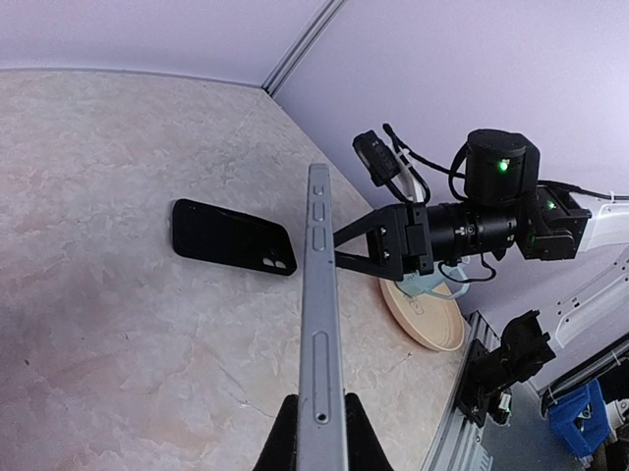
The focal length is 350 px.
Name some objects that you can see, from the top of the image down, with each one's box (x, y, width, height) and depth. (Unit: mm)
black phone case: [172, 199, 125, 77], 363 mm
light blue cup: [396, 264, 73, 36], 526 mm
beige plate: [379, 279, 86, 72], 547 mm
blue plastic bin: [548, 380, 62, 78], 570 mm

